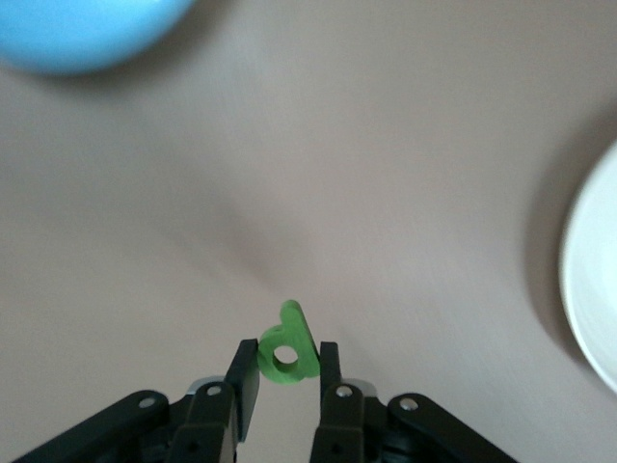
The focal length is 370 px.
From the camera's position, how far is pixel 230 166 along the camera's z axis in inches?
9.17

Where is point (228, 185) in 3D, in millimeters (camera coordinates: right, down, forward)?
(-52, -31, 234)

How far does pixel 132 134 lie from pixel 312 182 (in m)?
0.116

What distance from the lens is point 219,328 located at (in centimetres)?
24.6

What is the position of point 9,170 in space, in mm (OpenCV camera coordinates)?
(-192, -41, 235)

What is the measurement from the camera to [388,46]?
0.224m

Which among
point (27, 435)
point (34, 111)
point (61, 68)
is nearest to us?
point (61, 68)

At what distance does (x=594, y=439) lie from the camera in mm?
249

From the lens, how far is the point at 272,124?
230 millimetres

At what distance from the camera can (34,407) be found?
253mm

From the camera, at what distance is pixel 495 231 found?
0.771 feet

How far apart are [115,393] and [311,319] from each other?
0.144 metres

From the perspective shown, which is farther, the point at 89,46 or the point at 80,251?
the point at 80,251

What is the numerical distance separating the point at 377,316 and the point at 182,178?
5.99 inches

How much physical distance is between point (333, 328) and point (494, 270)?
110mm

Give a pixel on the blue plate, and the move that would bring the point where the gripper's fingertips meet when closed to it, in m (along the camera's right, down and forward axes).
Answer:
(77,29), offset (-0.126, -0.183, 0.052)

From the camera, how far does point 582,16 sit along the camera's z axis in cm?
22.0

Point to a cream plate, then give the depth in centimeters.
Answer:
[599, 280], 22.3 centimeters
